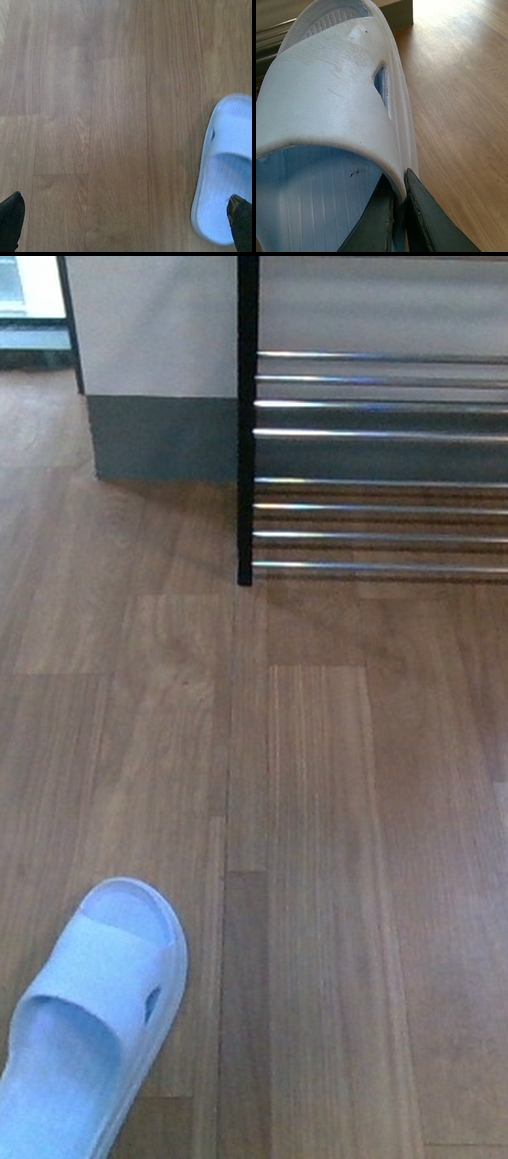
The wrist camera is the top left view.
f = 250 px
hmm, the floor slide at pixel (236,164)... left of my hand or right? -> Right.
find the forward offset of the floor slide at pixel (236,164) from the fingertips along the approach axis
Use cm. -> About 24.9 centimeters.
